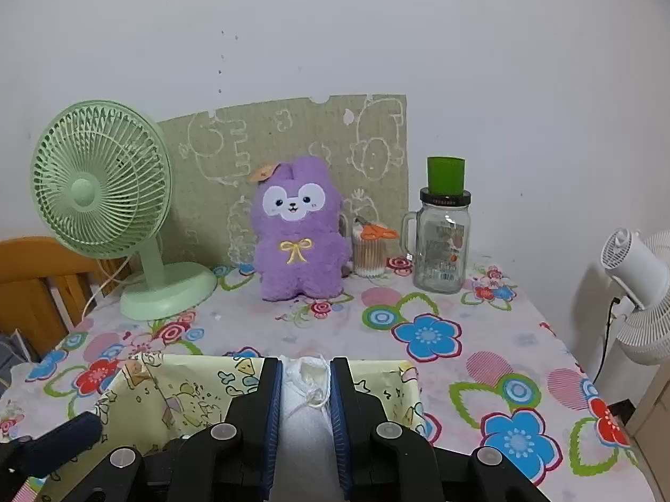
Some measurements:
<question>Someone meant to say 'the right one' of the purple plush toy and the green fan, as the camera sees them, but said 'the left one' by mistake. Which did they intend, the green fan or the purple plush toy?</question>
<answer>The purple plush toy.</answer>
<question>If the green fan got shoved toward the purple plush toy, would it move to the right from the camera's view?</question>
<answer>Yes.</answer>
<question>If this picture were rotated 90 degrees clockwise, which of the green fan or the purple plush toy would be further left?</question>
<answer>The purple plush toy.</answer>
